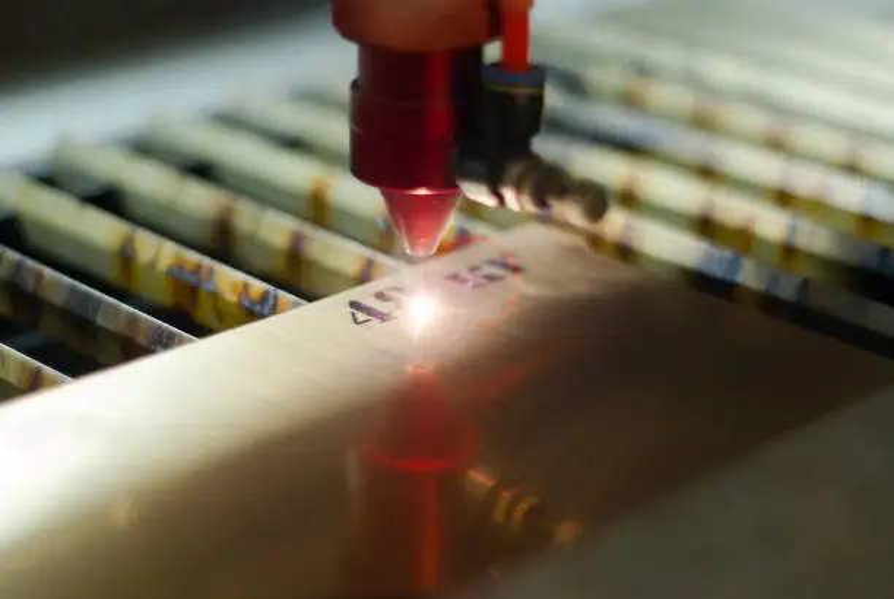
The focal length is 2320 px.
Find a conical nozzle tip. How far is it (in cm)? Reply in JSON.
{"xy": [421, 216], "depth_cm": 50.3}
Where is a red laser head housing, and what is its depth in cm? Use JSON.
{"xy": [414, 133], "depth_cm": 48.8}
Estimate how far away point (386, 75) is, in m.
0.486
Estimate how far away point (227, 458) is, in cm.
49.3
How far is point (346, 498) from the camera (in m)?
0.480
